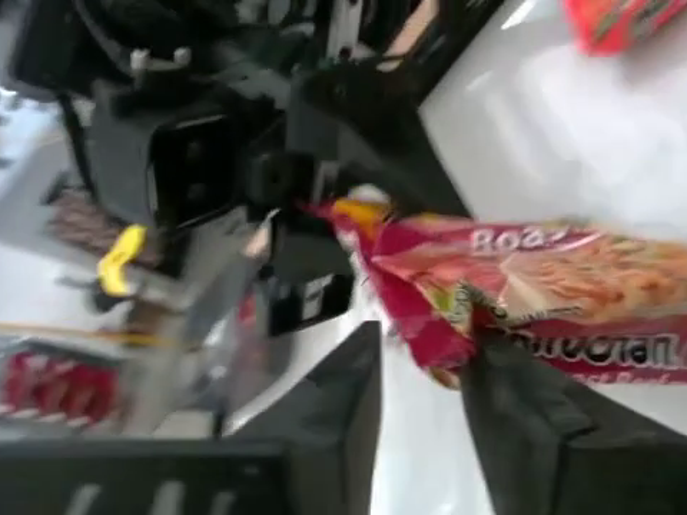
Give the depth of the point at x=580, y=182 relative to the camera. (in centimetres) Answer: 23.9 centimetres.
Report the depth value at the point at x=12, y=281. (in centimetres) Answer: 387.0 centimetres.
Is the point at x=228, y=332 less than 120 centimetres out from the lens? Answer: Yes.
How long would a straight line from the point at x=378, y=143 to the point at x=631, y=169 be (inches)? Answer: 5.3 inches.
